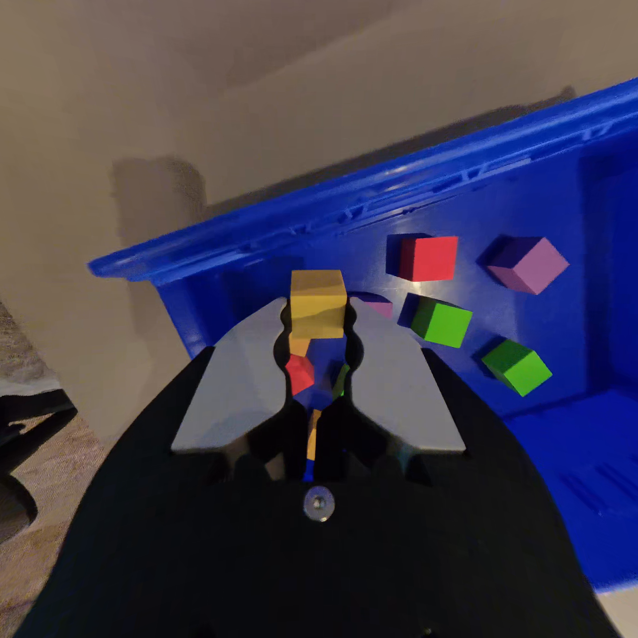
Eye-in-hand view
the point at (637, 91) depth estimate: 74 millimetres
the smooth yellow cube at (317, 303) depth from viewpoint: 123 millimetres
point-to-point distance the point at (39, 23)–the smooth yellow cube at (317, 303): 215 millimetres
real distance the point at (91, 100) to the point at (267, 341): 185 millimetres
